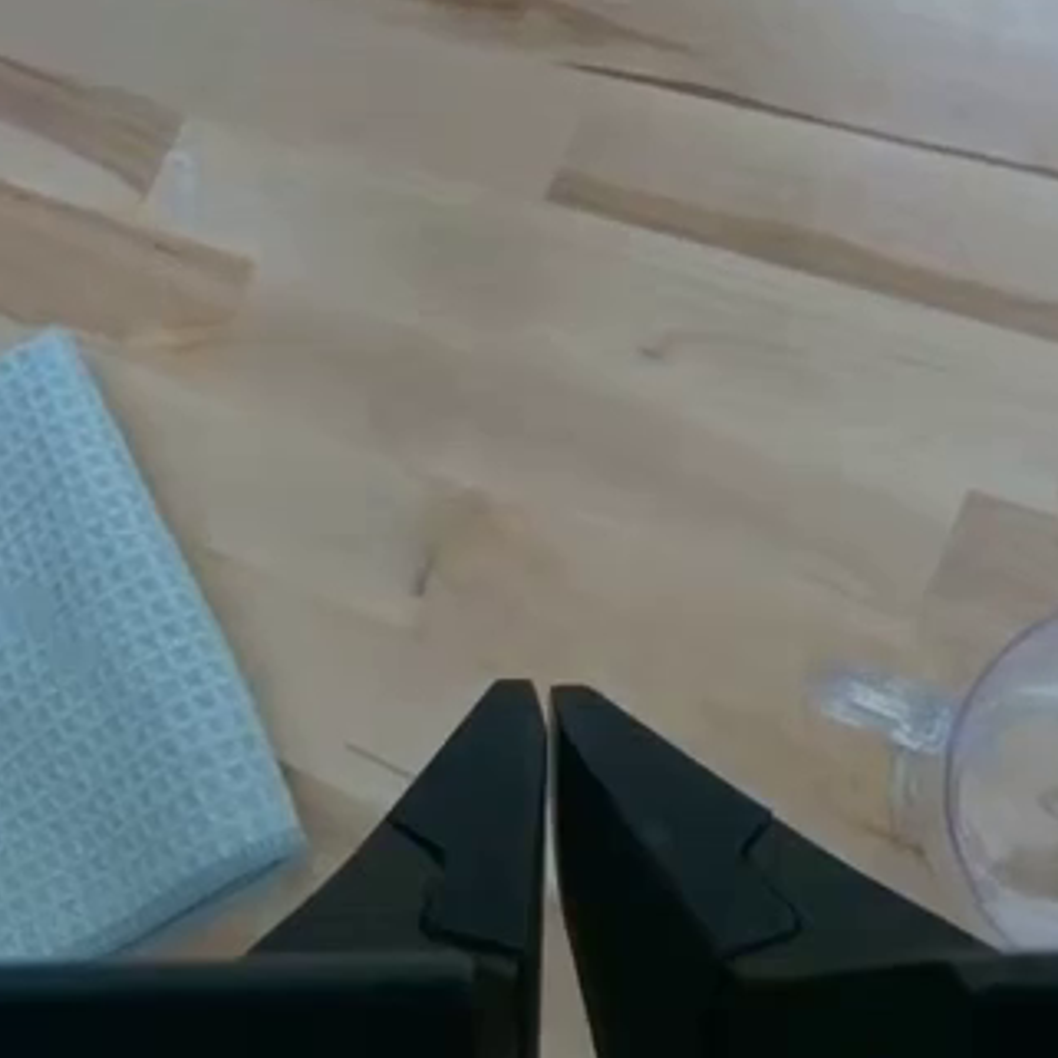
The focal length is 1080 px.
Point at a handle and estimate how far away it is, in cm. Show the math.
Location: (871, 697)
Opposite edges: (822, 683), (949, 730)
Size in the image = √((949 − 822)² + (730 − 683)²) = 135 px
Physical size ≈ 3.1 cm
Distance = focal length × physical size / size in the image = 1080 × 3.1 / 135 = 24.8 cm
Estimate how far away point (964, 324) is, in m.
0.28
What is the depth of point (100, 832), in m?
0.28
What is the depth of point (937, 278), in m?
0.28
